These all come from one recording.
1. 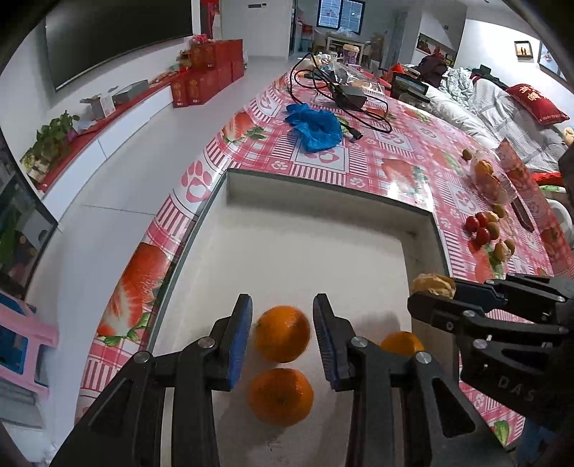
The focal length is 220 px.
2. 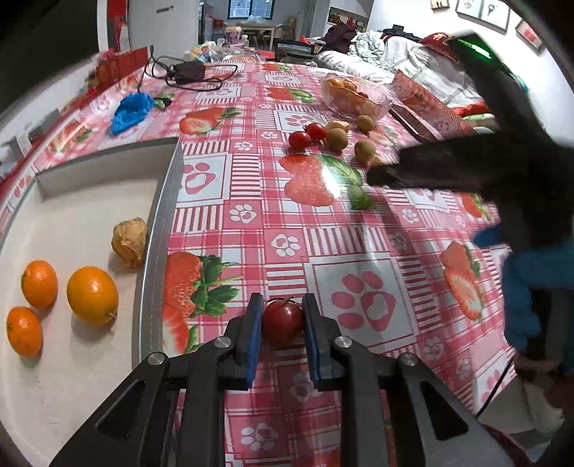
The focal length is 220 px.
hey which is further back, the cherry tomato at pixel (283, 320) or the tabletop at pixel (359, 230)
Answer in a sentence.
The tabletop sits farther back.
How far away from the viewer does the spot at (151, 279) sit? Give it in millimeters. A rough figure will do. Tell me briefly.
Approximately 99 mm.
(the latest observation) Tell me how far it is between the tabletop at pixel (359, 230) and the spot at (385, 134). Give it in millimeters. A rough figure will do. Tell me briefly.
Close to 222 mm.
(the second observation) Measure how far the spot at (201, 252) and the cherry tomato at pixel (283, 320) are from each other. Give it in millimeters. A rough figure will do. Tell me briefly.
Best guess: 73 mm.
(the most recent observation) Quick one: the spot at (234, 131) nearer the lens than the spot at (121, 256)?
nope
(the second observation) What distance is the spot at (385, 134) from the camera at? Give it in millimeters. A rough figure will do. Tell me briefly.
Looks like 287 mm.
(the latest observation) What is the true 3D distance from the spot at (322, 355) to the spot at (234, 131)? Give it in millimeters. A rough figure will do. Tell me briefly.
approx 244 mm
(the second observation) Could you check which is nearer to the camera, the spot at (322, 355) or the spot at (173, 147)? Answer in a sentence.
The spot at (322, 355) is closer to the camera.
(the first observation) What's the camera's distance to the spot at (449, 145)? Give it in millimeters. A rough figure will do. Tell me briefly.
Close to 377 mm.
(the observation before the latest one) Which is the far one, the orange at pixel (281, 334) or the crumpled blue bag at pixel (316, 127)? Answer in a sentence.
I think the crumpled blue bag.
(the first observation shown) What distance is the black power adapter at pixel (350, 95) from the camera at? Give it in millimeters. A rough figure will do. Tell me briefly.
Around 364 mm.
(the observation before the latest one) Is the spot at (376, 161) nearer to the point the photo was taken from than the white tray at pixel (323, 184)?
nope
